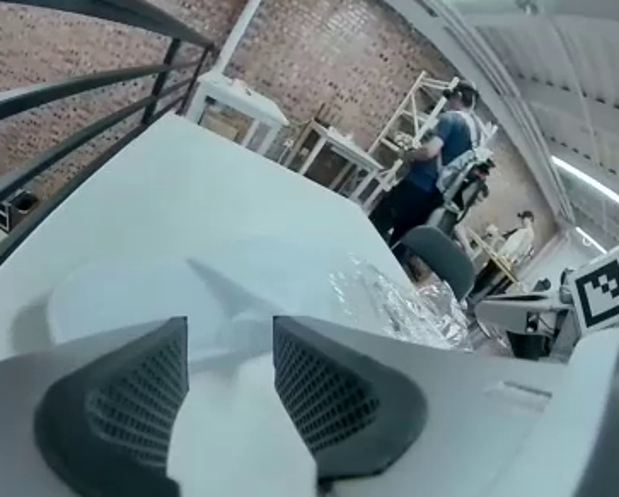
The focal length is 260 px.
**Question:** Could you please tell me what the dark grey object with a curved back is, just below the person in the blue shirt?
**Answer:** A chair

**Question:** The point at pixel (200,298) vs the point at (273,77): is the first one nearer the camera? Answer in JSON.
**Answer:** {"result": true}

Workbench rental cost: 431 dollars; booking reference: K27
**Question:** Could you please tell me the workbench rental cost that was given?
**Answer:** 431 dollars

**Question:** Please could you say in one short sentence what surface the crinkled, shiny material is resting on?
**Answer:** It is resting on a white tabletop.

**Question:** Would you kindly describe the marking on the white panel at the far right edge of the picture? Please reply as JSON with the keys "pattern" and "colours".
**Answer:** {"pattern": "square, blocky marker like a QR code", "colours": ["black", "white"]}

**Question:** Judging by depth only, is the point at (413,135) nearer to the viewer than the point at (207,255)? Answer in JSON.
**Answer:** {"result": false}

